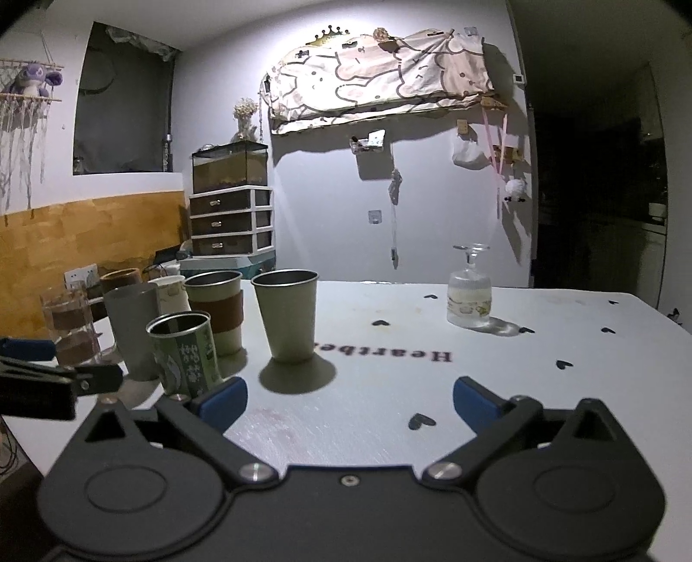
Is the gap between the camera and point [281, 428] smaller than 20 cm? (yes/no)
no

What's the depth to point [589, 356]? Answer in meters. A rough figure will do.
about 0.34 m

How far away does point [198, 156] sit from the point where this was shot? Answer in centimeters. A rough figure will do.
about 119 cm

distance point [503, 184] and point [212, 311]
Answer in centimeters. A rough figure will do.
about 113 cm

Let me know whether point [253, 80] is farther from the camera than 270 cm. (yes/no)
no

